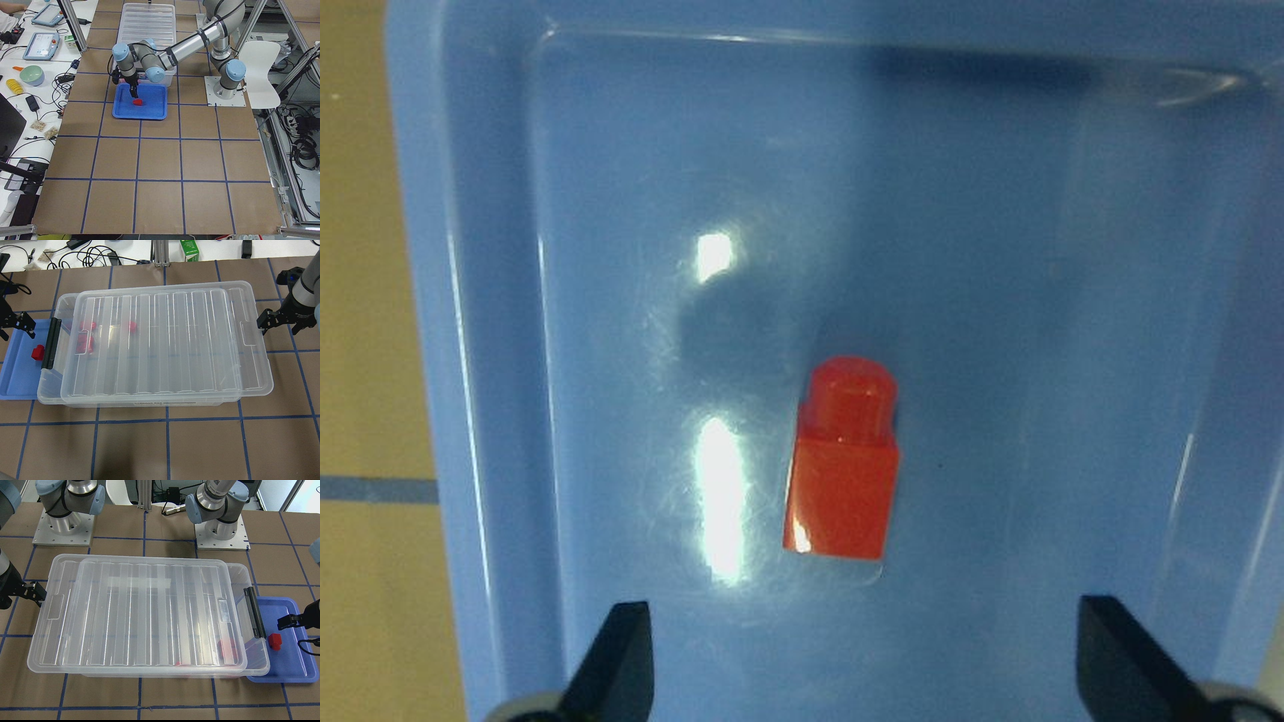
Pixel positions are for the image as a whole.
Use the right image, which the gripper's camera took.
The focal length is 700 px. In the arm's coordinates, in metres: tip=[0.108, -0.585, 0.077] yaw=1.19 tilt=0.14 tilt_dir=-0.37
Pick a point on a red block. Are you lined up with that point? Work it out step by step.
Red block: at (842, 474)
Going straight down, the gripper lands at: (847, 514)
Gap right in the image ≈ -0.002 m
Gap up in the image ≈ 0.013 m
Image right, in the arm's axes = (cos(yaw), sin(yaw)) = (cos(1.19), sin(1.19)) = (0.372, 0.928)
Image up, in the arm's axes = (-sin(yaw), cos(yaw)) = (-0.928, 0.372)
Move = gap right · image right + gap up · image up = -0.002 · (0.372, 0.928) + 0.013 · (-0.928, 0.372) = (-0.013, 0.003) m
New position = tip + move = (0.108, -0.585) + (-0.013, 0.003) = (0.095, -0.582) m
Length of the move = √((-0.013)² + 0.003²) = 0.013 m
Lined up (within 0.02 m)? 0.013 < 0.02, so yes
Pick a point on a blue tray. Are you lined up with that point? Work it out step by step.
Blue tray: at (457, 375)
Going straight down, the gripper lands at: (847, 514)
Gap right in the image ≈ -0.112 m
Gap up in the image ≈ 0.045 m
Image right, in the arm's axes = (cos(yaw), sin(yaw)) = (cos(1.19), sin(1.19)) = (0.372, 0.928)
Image up, in the arm's axes = (-sin(yaw), cos(yaw)) = (-0.928, 0.372)
Move = gap right · image right + gap up · image up = -0.112 · (0.372, 0.928) + 0.045 · (-0.928, 0.372) = (-0.083, -0.087) m
New position = tip + move = (0.108, -0.585) + (-0.083, -0.087) = (0.025, -0.672) m
Length of the move = √((-0.083)² + (-0.087)²) = 0.120 m
Lined up (within 0.02 m)? 0.120 ≥ 0.02, so no
